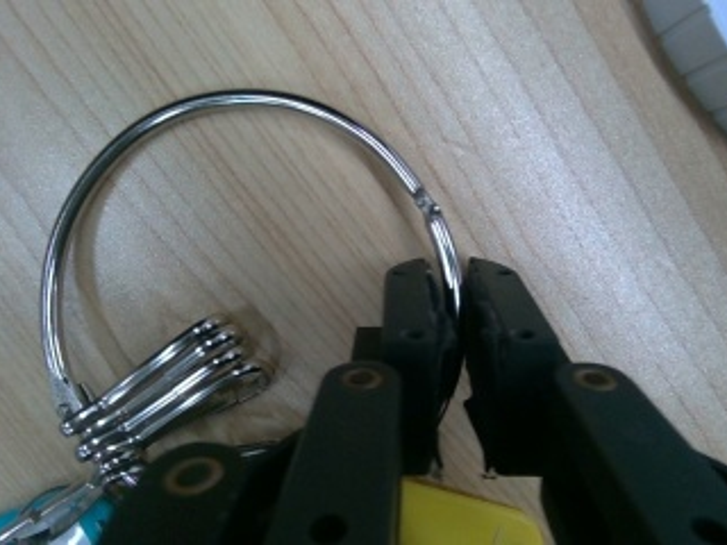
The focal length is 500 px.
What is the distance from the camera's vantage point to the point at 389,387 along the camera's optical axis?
0.07m

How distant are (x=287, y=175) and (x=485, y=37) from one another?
51 mm

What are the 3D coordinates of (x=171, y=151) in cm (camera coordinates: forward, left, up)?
(10.9, 4.1, 2.6)

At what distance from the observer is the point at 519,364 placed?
7.0 cm

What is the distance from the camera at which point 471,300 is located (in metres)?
0.09

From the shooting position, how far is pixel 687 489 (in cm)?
4.6

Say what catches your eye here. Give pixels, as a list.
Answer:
- large metal key ring (266, 103)

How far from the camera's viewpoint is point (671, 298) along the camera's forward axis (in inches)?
4.21

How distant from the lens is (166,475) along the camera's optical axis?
2.23 inches

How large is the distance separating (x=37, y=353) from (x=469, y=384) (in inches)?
3.75

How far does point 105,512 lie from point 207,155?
8.2cm

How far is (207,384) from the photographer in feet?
0.34

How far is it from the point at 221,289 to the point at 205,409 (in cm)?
2.6

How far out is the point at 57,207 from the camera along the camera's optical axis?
11.1 centimetres

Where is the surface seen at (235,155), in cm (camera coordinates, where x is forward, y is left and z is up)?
(10.8, 2.7, 2.5)

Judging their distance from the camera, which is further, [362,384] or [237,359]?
[237,359]

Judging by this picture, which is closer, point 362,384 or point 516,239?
point 362,384
